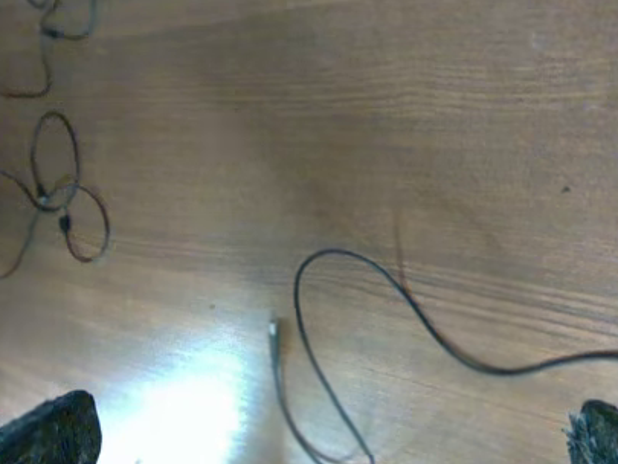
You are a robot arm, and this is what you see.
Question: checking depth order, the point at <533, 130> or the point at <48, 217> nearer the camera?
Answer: point at <533, 130>

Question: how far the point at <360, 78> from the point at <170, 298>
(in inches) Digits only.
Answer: 13.2

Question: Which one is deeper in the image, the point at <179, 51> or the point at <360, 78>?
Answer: point at <179, 51>

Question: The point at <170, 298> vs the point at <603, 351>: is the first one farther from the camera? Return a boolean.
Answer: true

